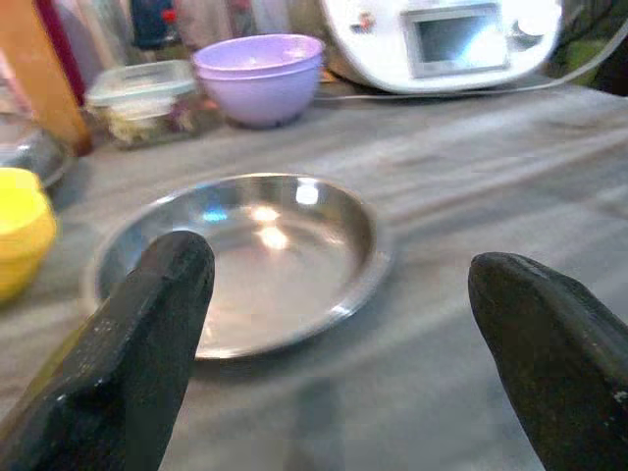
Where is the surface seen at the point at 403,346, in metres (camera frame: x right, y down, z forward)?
(0.041, 0.053, 0.188)

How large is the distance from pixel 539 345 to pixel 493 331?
1.7 centimetres

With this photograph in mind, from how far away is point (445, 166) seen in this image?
333 mm

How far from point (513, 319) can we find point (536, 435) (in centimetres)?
2.2

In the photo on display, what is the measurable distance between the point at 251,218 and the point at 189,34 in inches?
14.12

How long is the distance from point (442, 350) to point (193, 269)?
0.453ft

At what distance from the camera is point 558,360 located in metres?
0.069

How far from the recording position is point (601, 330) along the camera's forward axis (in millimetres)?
65

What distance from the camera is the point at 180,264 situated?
8.1 centimetres

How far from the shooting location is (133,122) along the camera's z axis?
0.410 metres

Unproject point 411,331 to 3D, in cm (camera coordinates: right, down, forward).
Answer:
(4.6, 4.7, 19.4)

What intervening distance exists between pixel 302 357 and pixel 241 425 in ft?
0.130

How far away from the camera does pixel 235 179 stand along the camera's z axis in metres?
0.267

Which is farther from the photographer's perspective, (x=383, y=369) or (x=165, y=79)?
(x=165, y=79)

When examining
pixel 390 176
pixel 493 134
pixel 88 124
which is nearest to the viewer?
pixel 390 176

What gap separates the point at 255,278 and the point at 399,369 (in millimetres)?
96

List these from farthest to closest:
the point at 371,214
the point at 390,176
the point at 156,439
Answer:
the point at 390,176, the point at 371,214, the point at 156,439

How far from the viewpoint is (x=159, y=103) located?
40.7 centimetres

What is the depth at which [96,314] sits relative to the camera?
0.065 metres

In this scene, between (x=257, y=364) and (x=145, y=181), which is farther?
(x=145, y=181)

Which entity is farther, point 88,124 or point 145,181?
point 88,124

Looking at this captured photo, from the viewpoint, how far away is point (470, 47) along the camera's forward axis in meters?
0.454

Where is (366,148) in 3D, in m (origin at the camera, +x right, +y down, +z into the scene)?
(0.047, -0.080, 0.374)
